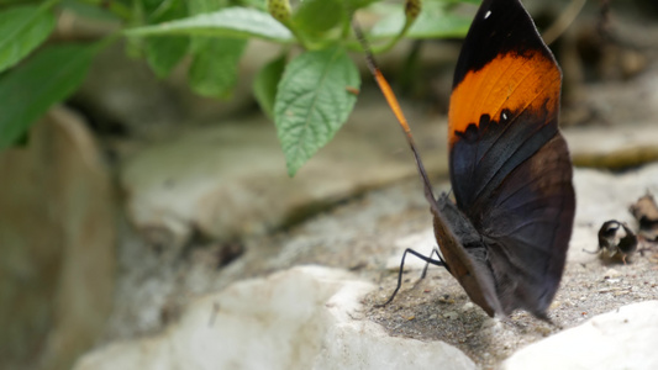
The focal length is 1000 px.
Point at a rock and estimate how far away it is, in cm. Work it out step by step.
Pixel: (259, 180)
Edges: (129, 200), (442, 146)
Apparent span = √((442 - 129)² + (200 - 146)²) = 318 px
True span ≈ 10.4 cm
Depth = focal length · true span / apparent span = 1000 · 10.4 / 318 = 32.7 cm
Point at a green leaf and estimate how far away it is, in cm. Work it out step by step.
Pixel: (222, 26)
Edges: (125, 31), (283, 25)
Apparent span = √((283 - 125)² + (31 - 25)²) = 158 px
True span ≈ 4.2 cm
Depth = focal length · true span / apparent span = 1000 · 4.2 / 158 = 26.6 cm
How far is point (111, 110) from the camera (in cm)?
37.5
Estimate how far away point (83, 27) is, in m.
0.360
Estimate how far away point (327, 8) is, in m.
0.270
